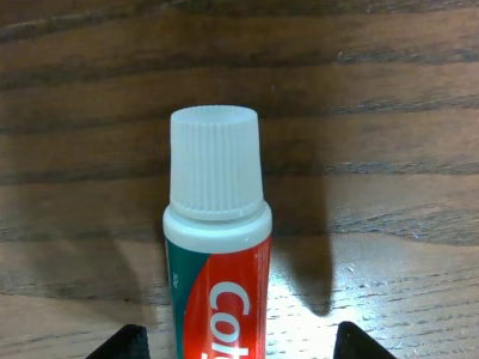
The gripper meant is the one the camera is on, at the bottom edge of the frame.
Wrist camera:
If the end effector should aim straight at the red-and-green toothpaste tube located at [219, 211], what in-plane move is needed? Left: 0.1 centimetres; up: 4.0 centimetres.
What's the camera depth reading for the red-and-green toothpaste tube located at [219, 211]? 7.1 centimetres.
